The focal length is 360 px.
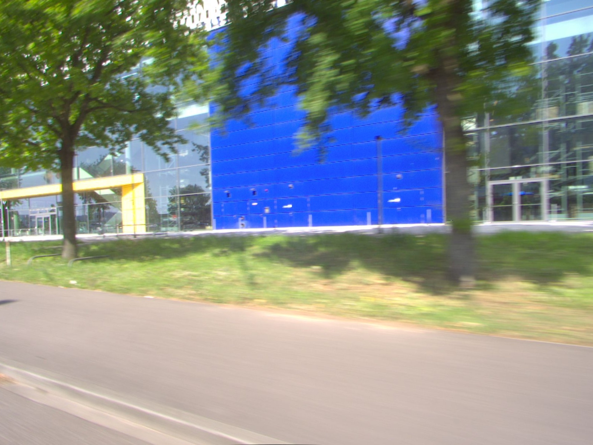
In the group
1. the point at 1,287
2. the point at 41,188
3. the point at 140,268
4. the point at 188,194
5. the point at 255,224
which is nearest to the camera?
the point at 1,287

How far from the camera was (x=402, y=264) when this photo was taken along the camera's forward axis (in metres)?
9.18

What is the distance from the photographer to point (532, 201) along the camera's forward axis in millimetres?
20407

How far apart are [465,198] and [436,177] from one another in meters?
16.4

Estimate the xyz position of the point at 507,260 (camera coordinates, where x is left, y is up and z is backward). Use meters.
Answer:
(-4.84, -0.84, -8.67)

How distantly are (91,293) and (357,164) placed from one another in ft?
63.4

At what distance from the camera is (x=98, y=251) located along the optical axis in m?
14.2

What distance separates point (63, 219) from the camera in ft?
38.8

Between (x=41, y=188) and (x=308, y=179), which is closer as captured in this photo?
(x=308, y=179)

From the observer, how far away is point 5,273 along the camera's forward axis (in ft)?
32.1

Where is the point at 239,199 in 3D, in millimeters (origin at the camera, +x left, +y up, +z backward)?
(4409, 1690, -27702)

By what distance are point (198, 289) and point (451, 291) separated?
452 cm

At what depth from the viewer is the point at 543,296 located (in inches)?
239

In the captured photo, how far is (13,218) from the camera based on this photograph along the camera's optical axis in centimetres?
6547

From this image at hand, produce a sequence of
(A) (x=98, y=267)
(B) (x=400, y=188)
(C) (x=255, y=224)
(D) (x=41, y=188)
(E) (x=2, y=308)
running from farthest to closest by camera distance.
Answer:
1. (D) (x=41, y=188)
2. (C) (x=255, y=224)
3. (B) (x=400, y=188)
4. (A) (x=98, y=267)
5. (E) (x=2, y=308)

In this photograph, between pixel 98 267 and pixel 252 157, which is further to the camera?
pixel 252 157

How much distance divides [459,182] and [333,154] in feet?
59.9

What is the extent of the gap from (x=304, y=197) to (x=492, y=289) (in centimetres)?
1943

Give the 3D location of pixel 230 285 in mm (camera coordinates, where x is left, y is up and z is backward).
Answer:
(1361, -1248, -7428)

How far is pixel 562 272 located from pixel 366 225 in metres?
16.3

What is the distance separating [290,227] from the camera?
2599 cm

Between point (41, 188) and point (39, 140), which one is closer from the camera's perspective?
point (39, 140)

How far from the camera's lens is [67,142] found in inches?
462
